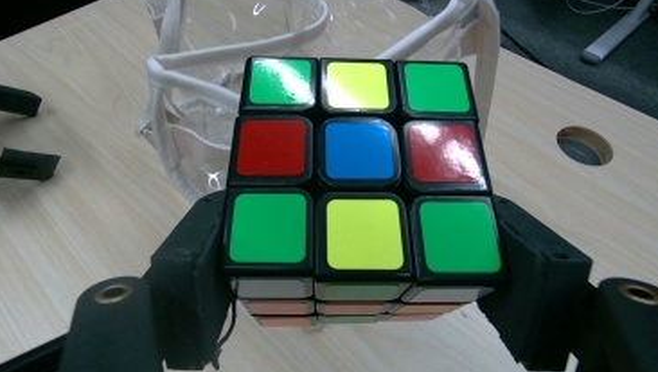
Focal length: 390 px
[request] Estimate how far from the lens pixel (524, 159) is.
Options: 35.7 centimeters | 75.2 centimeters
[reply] 35.7 centimeters
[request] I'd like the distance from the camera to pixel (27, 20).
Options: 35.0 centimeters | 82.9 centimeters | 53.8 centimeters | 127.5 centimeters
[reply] 53.8 centimeters
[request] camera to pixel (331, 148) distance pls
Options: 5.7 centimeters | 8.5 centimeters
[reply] 8.5 centimeters
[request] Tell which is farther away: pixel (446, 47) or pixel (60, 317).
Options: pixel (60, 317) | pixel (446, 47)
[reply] pixel (60, 317)
